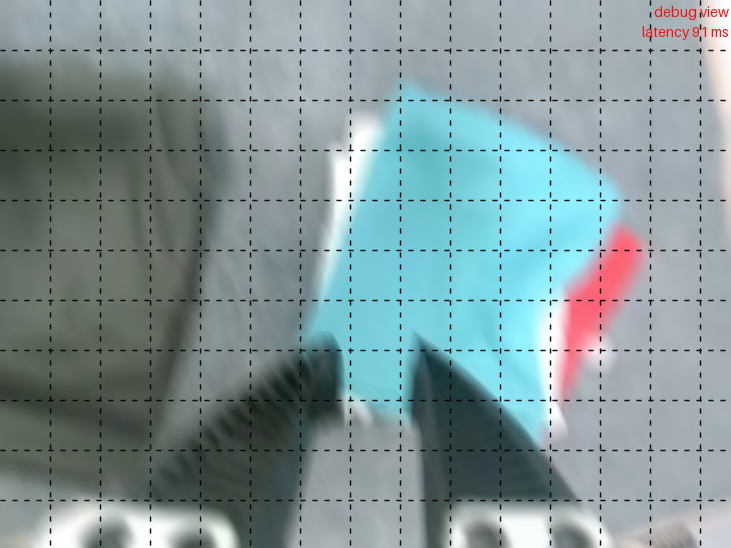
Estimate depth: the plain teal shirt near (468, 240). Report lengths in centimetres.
27.8 cm
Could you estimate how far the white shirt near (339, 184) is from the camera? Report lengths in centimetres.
30.1 cm
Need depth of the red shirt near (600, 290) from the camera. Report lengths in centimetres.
31.2 cm
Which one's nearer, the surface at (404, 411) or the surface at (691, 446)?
the surface at (404, 411)
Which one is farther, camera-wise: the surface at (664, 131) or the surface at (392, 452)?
the surface at (664, 131)
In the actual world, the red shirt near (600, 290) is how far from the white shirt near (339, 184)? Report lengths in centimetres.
16.8 cm
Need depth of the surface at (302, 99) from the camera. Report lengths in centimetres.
31.1 cm
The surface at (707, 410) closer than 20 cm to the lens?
nope
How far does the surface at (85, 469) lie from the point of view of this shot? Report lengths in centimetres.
26.2 cm
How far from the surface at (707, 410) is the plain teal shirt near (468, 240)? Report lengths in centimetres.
25.8 cm
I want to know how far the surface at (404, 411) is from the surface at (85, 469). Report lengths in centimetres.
16.4 cm
